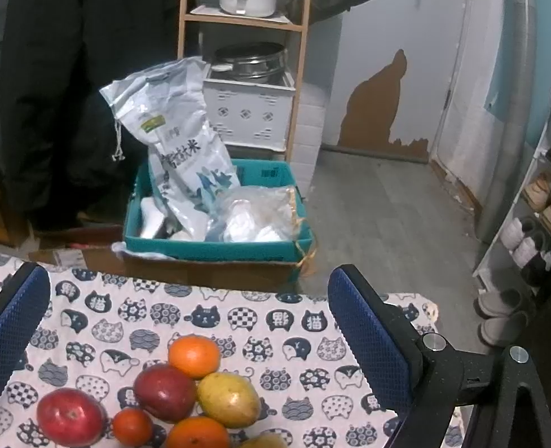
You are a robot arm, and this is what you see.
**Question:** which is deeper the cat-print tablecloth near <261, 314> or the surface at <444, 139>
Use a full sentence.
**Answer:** Given the cat-print tablecloth near <261, 314> and the surface at <444, 139>, the farther one from the lens is the surface at <444, 139>.

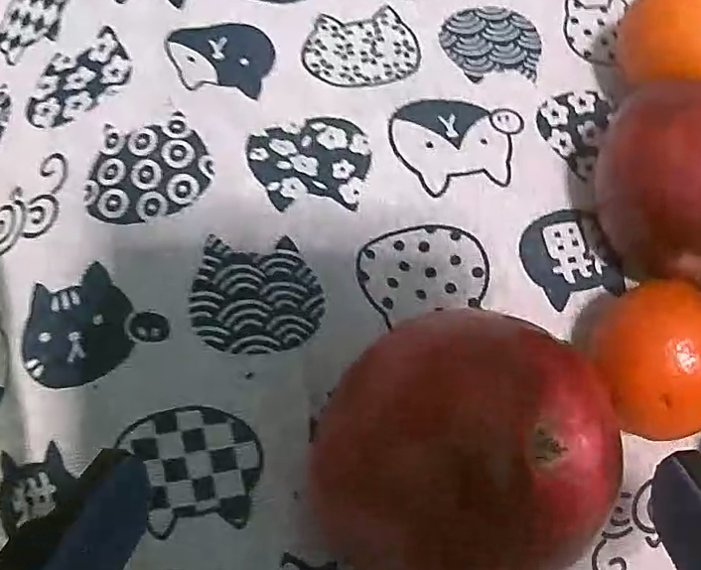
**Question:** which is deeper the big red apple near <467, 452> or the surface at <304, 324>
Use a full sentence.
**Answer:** Given the big red apple near <467, 452> and the surface at <304, 324>, the farther one from the lens is the surface at <304, 324>.

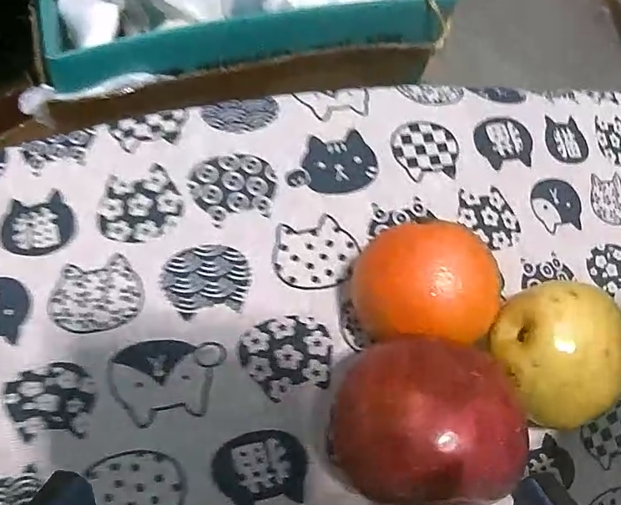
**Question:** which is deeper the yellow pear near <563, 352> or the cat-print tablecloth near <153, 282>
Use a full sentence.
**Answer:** Given the yellow pear near <563, 352> and the cat-print tablecloth near <153, 282>, the farther one from the lens is the cat-print tablecloth.

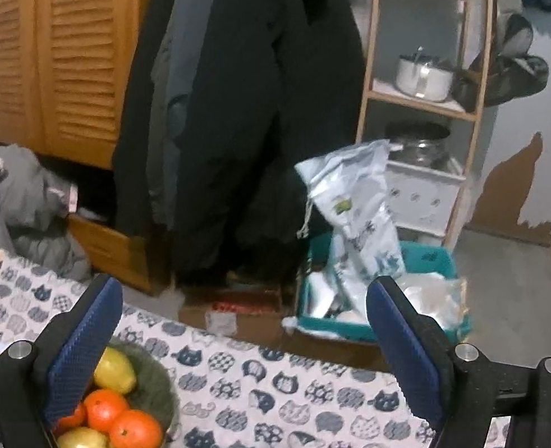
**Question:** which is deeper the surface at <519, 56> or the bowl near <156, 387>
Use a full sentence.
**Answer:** Given the surface at <519, 56> and the bowl near <156, 387>, the farther one from the lens is the surface at <519, 56>.

